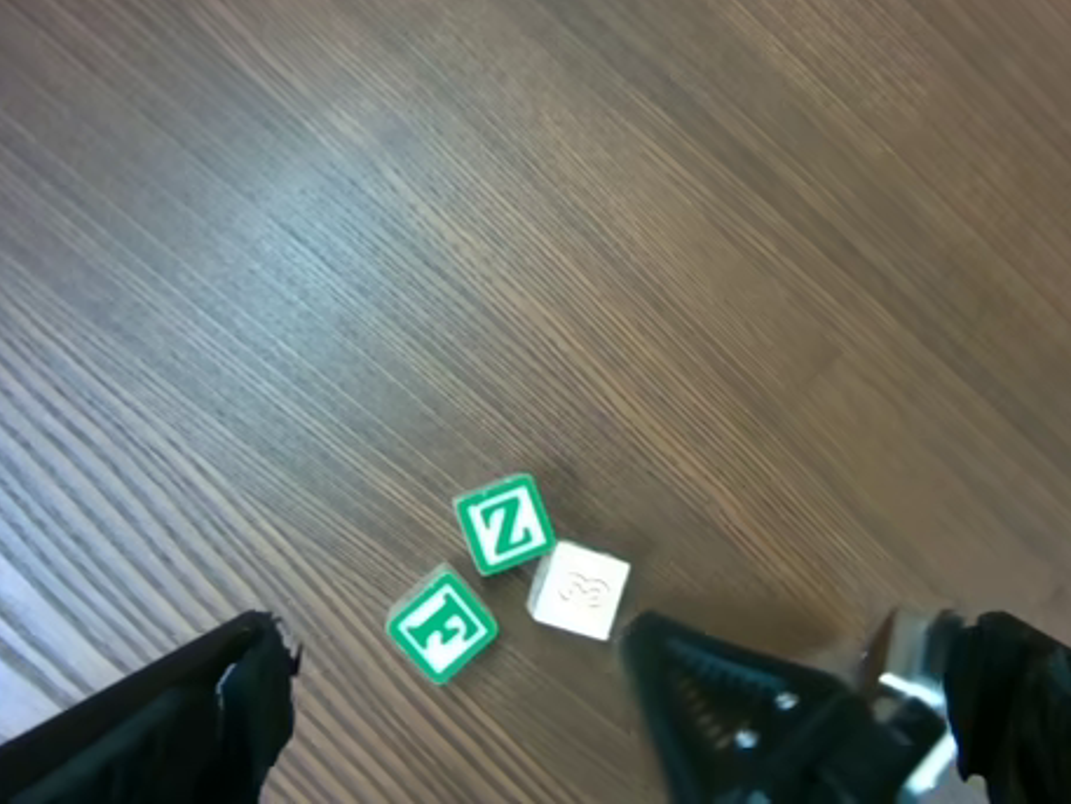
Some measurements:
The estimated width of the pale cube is 3.4 cm.
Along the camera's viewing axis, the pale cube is 28.4 cm out.
